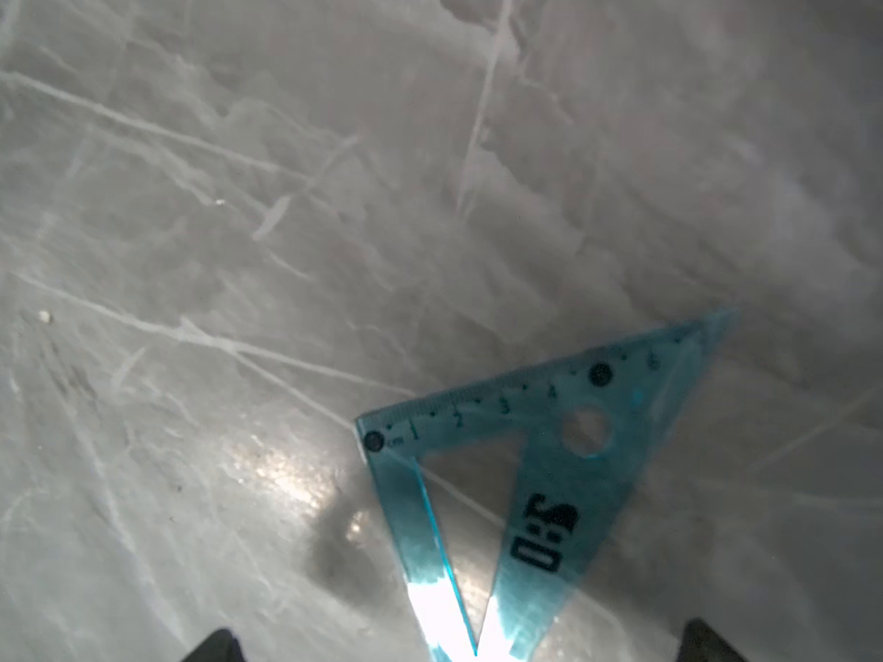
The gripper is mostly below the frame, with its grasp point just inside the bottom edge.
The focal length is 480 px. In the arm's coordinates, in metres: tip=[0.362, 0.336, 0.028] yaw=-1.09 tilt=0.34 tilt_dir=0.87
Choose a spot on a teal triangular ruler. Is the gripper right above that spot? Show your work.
Teal triangular ruler: at (488, 498)
Going straight down, the gripper lands at: (458, 612)
Error right in the image ≈ 0.007 m
Error up in the image ≈ 0.026 m
Image right, in the arm's axes = (cos(yaw), sin(yaw)) = (cos(-1.09), sin(-1.09)) = (0.462, -0.887)
Image up, in the arm's axes = (-sin(yaw), cos(yaw)) = (0.887, 0.462)
Move = error right × image right + error up × image up = 0.007 × (0.462, -0.887) + 0.026 × (0.887, 0.462) = (0.026, 0.006) m
Goal = tip + move = (0.362, 0.336) + (0.026, 0.006) = (0.388, 0.342) m
Length of the move = √(0.026² + 0.006²) = 0.027 m
Lined up (within 0.02 m)? 0.027 ≥ 0.02, so no
